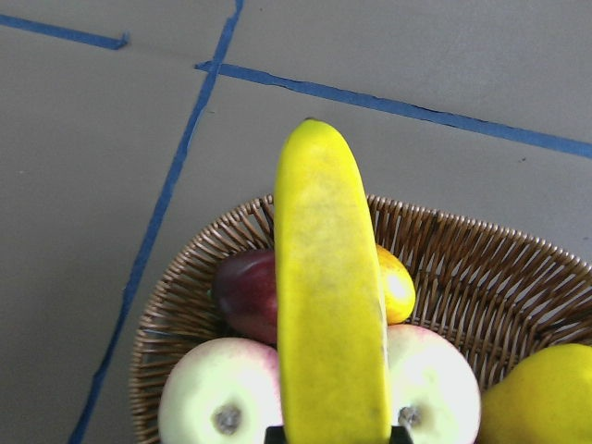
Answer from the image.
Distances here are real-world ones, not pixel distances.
pixel (x=81, y=233) to pixel (x=457, y=62) dist - 12.6 in
pixel (x=43, y=291) observed depth - 13.3 in
distance camera to pixel (x=81, y=233) - 13.5 in
pixel (x=58, y=429) z-depth - 12.4 in
depth order pixel (x=93, y=213) vs pixel (x=287, y=183) - farther - pixel (x=93, y=213)
sensor-to-pixel (x=551, y=300) distance - 10.1 in
pixel (x=457, y=62) depth from viewpoint - 12.5 in
pixel (x=287, y=183) / pixel (x=551, y=300) distance - 8.1 in
